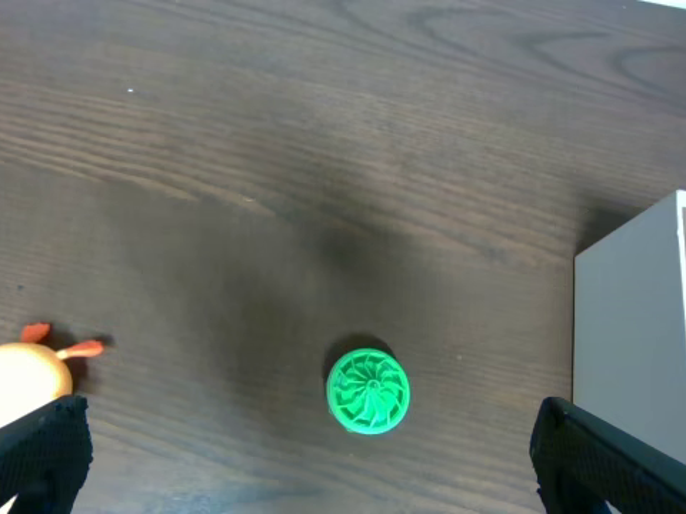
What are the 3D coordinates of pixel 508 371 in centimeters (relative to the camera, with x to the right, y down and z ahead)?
(11.5, 8.1, 33.5)

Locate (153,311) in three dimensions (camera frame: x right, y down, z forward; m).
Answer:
(-0.131, 0.038, 0.311)

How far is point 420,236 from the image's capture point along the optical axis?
14.50 inches

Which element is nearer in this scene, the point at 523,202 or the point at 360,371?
the point at 360,371

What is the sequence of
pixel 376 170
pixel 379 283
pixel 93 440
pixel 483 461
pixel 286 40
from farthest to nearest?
pixel 286 40
pixel 376 170
pixel 379 283
pixel 483 461
pixel 93 440

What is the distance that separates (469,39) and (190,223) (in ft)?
1.078

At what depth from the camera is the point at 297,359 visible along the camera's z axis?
1.033 feet

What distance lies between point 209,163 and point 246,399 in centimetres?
18.6

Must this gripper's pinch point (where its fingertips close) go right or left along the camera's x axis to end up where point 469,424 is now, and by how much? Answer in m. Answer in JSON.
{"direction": "right", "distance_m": 0.092}

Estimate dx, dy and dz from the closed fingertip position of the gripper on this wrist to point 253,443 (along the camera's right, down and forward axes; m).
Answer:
(-0.048, 0.084, 0.194)

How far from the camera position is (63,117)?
0.363m

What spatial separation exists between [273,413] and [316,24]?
357mm

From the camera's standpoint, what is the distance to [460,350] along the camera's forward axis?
0.336 metres

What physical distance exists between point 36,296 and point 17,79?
0.203m

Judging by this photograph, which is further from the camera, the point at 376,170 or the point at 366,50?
the point at 366,50

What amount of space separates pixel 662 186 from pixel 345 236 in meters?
0.288

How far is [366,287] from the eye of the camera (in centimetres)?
34.4

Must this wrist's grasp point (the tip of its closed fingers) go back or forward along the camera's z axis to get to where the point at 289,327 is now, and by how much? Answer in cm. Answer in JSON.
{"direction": "forward", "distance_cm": 22.8}

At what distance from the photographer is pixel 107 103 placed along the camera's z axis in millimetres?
374

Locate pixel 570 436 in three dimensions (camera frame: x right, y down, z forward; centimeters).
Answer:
(3.8, 3.0, 8.1)

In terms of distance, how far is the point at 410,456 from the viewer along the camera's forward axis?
0.302 m

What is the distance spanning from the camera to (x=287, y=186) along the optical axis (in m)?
0.368

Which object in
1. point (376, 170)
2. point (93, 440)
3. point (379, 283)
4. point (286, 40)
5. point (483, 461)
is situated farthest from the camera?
point (286, 40)

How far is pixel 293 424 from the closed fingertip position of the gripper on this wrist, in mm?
217

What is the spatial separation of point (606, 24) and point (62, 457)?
1.971ft

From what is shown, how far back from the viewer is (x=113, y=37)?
1.327ft
